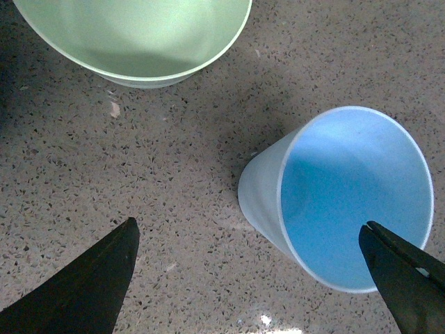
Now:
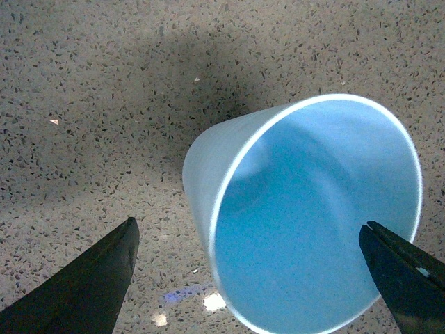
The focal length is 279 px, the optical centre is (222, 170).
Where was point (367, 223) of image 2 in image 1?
on the gripper
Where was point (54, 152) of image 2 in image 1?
[287, 270]
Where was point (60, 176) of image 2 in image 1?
[287, 289]
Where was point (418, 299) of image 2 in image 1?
on the gripper
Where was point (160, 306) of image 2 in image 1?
out of view
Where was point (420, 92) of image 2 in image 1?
out of view
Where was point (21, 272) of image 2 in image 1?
out of view
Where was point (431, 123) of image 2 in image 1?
out of view
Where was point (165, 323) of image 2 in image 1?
out of view
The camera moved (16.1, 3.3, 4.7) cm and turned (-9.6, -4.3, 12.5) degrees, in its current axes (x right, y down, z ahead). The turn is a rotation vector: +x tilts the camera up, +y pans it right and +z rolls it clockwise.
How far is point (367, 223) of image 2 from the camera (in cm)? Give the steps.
Same point in image 1: it moves with the camera, so can't triangulate
Depth by eye ~ 9.7 cm
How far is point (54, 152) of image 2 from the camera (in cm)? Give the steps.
Same point in image 1: (287, 270)
Lens distortion: small
Without the rotation = (287, 270) rotated by (9.6, 4.3, -12.5) degrees = (321, 204)
Parallax in x = 321 - 54 = 267 px
Pixels from centre = 321 - 222 = 99 px
Depth = (focal length * move right - pixels from centre * move ahead) / parallax = (279 * 16.1 - 99 * 4.7) / 267 = (4491.9 - 465.3) / 267 = 4026.6 / 267 = 15.1 cm
